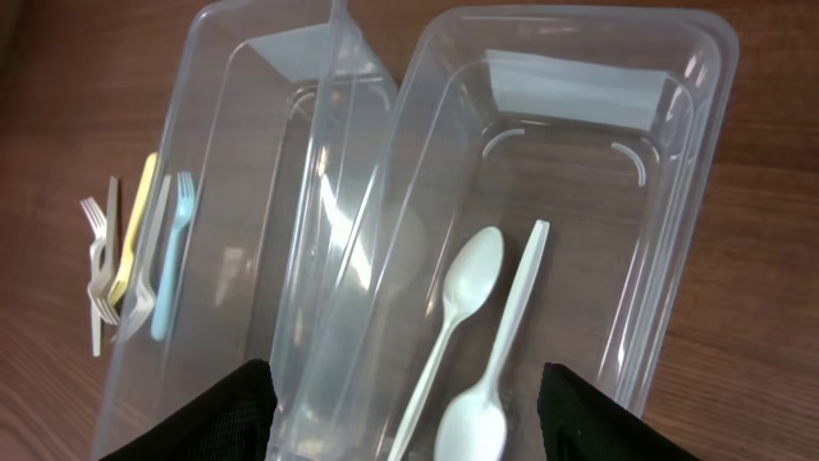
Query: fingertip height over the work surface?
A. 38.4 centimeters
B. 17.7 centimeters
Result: B
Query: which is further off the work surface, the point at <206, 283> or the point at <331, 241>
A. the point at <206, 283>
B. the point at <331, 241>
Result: B
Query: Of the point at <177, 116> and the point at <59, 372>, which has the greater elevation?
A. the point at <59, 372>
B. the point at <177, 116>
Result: B
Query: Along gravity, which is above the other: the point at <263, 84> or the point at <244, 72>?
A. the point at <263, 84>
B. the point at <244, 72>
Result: B
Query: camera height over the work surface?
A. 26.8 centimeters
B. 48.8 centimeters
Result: A
